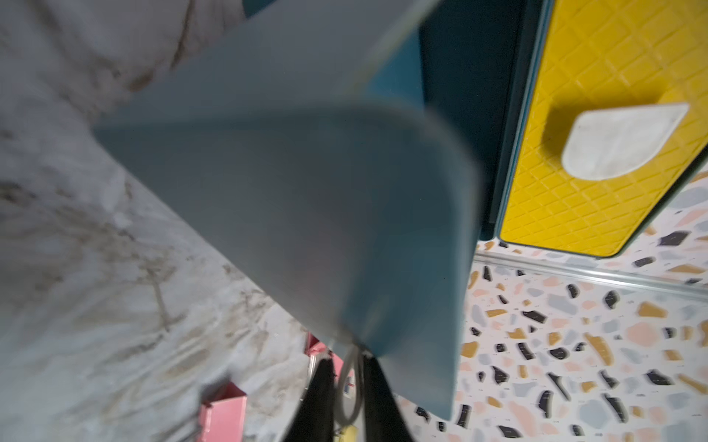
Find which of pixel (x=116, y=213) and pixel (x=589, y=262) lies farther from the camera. pixel (x=589, y=262)
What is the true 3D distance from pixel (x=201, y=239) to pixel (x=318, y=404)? ~0.116 meters
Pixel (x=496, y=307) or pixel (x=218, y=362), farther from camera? pixel (x=496, y=307)
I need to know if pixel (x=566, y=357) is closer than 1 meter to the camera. yes
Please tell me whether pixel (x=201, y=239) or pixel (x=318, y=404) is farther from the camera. pixel (x=201, y=239)
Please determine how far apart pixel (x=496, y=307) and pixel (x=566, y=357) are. ~0.187 meters
